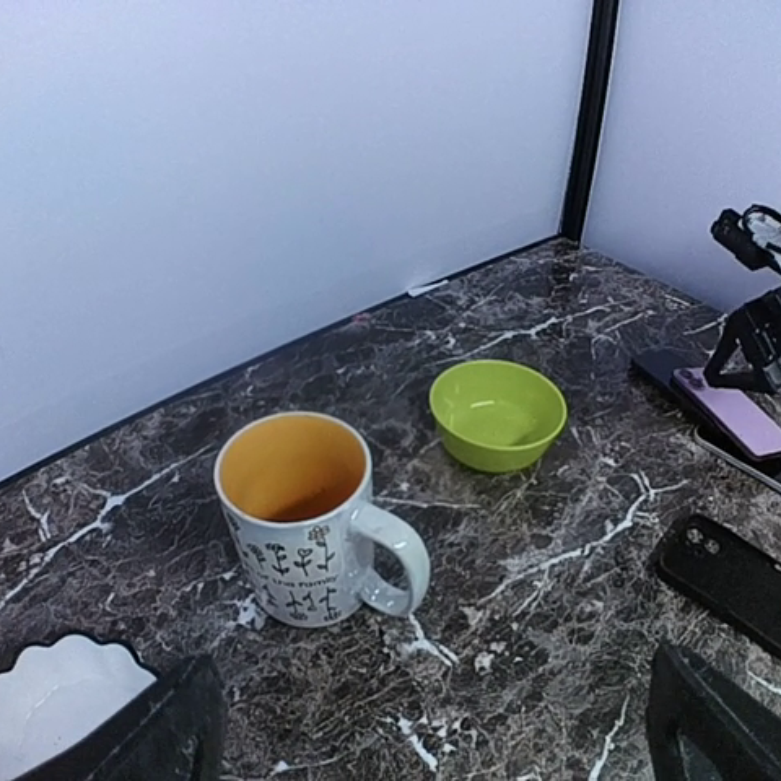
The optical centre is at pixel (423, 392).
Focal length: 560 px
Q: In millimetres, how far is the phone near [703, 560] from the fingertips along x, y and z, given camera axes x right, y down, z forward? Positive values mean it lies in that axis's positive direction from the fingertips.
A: [216, 77, 295]
